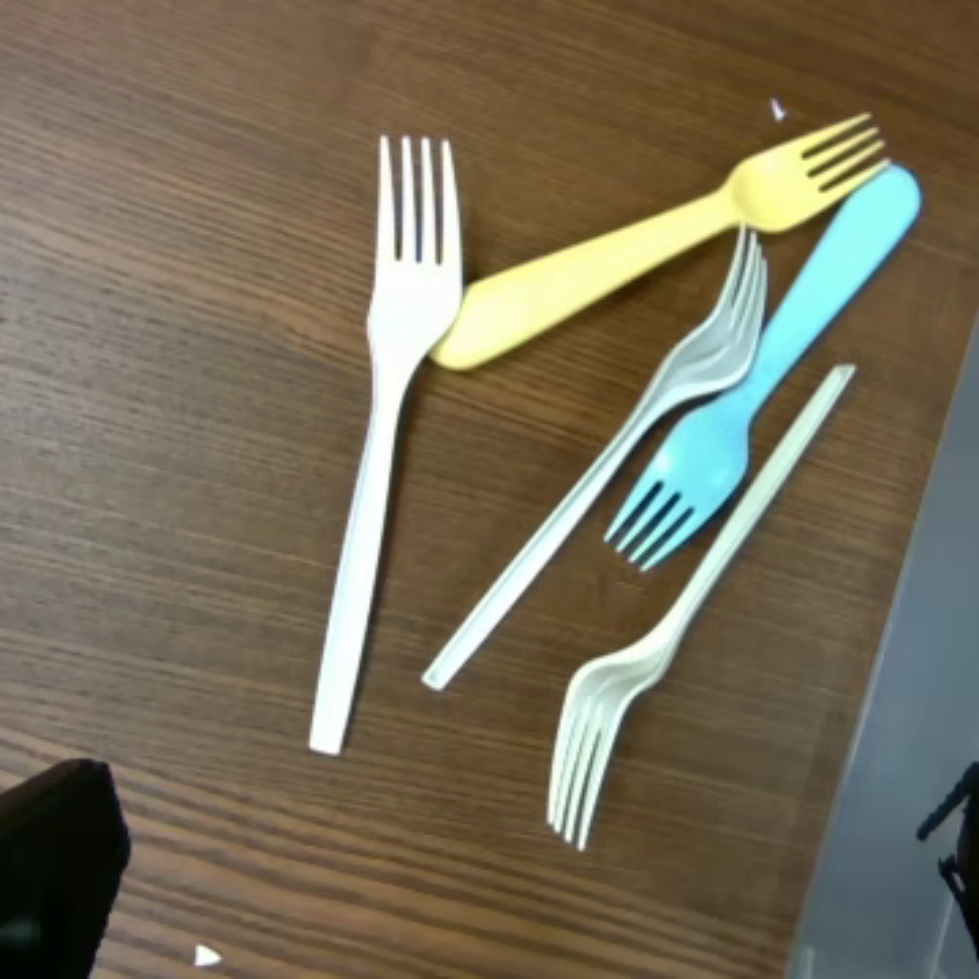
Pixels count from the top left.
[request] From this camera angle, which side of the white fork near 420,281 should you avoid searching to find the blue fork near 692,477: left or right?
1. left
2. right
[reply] 1
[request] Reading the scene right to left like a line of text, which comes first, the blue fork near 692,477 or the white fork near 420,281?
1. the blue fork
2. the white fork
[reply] 1
